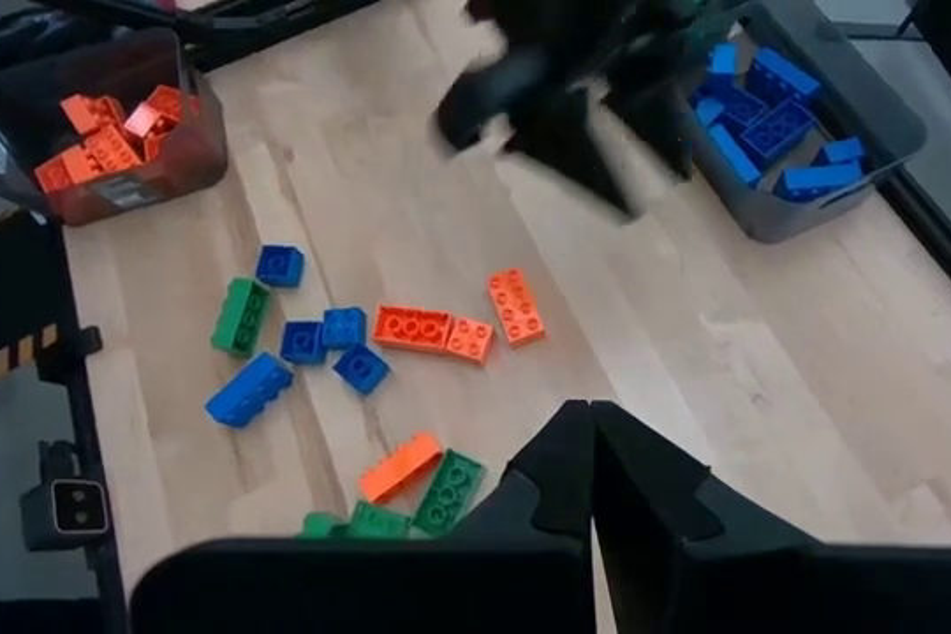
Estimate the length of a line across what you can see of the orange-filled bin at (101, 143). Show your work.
True span ≈ 15.5 cm
Edge pixels: (71, 54), (117, 213)
Span in the image = √((117 - 71)² + (213 - 54)²) = 166 px
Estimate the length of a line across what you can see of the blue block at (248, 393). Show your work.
True span ≈ 6.4 cm
Edge pixels: (220, 422), (279, 363)
Span in the image = √((279 - 220)² + (422 - 363)²) = 83 px
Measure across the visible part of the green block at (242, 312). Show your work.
True span ≈ 6.9 cm
Edge pixels: (229, 353), (254, 280)
Span in the image = √((254 - 229)² + (353 - 280)²) = 77 px
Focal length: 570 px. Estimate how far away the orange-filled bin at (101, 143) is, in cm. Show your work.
Distance from the camera = focal length · true span / span in the image = 570 · 15.5 / 166 = 53.2 cm
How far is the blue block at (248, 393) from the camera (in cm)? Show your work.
Distance from the camera = focal length · true span / span in the image = 570 · 6.4 / 83 = 44.0 cm
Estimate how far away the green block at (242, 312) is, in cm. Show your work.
Distance from the camera = focal length · true span / span in the image = 570 · 6.9 / 77 = 51.1 cm
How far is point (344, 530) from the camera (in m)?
0.435
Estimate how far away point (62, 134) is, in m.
0.591
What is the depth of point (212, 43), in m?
0.609
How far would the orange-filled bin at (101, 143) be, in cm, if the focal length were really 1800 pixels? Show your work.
Distance from the camera = focal length · true span / span in the image = 1800 · 15.5 / 166 = 168.1 cm
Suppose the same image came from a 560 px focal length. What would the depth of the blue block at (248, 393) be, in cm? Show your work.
Distance from the camera = focal length · true span / span in the image = 560 · 6.4 / 83 = 43.2 cm
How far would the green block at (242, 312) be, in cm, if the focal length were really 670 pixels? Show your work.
Distance from the camera = focal length · true span / span in the image = 670 · 6.9 / 77 = 60.0 cm
